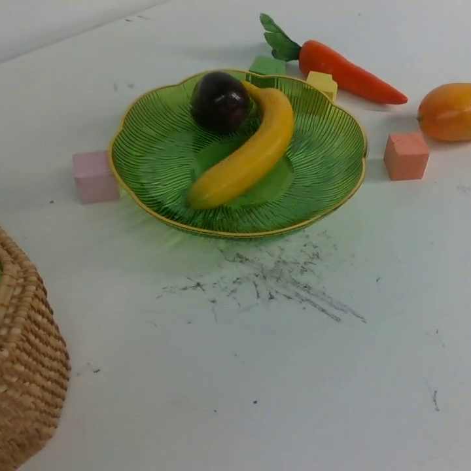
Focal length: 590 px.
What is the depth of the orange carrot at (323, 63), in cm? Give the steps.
True size ~ 19.0 cm
Edges: (264, 34), (401, 103)
Size in pixels = sqrt((401 - 264)**2 + (103 - 34)**2) = 153 px
Distance = focal length * true size / size in pixels = 590 * 19.0 / 153 = 73.3 cm
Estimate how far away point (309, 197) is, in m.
0.587
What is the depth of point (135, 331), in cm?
47.4
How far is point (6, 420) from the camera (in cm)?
35.4
